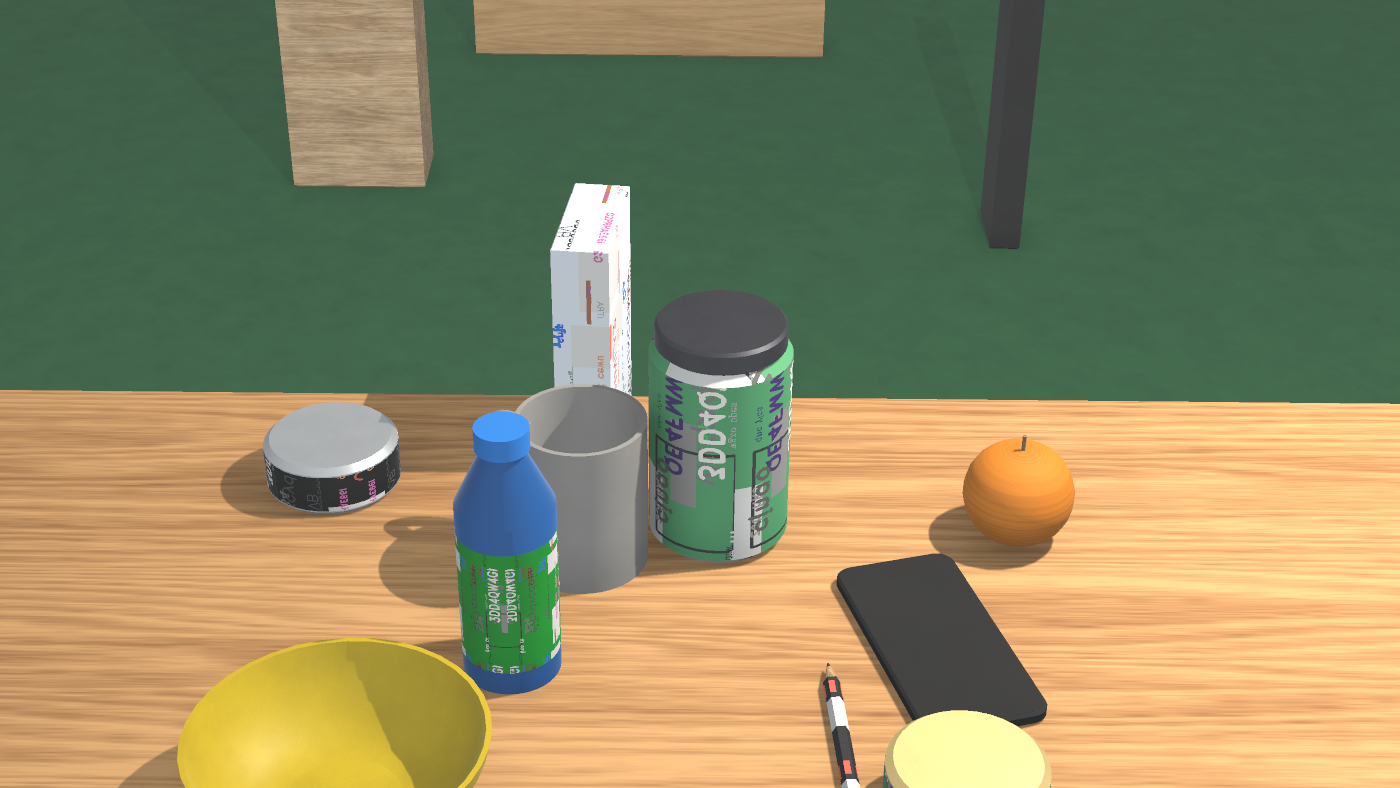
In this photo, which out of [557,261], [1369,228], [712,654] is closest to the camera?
[712,654]

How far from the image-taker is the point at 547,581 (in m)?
1.11

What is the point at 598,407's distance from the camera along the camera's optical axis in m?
1.23

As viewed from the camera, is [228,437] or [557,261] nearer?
[557,261]

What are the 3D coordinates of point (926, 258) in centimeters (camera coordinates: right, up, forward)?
(39.9, 23.8, 358.0)

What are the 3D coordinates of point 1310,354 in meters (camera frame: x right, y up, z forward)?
(0.993, 0.064, 3.310)

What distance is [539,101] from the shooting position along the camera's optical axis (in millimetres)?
4143

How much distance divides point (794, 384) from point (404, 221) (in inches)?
34.63

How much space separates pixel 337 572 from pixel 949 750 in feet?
1.31

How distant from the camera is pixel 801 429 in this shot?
1367 millimetres

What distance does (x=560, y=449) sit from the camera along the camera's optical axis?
1.24 m

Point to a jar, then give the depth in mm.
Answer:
(719, 425), 1179 mm

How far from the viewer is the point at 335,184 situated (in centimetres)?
379.2

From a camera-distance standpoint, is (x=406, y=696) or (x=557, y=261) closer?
(x=406, y=696)

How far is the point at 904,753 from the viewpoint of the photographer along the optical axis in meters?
1.04

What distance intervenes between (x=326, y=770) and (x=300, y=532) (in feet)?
0.74

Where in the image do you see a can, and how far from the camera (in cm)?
(332,458), 126.8 cm

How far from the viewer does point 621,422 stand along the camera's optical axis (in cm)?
122.7

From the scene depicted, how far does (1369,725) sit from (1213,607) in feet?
0.40
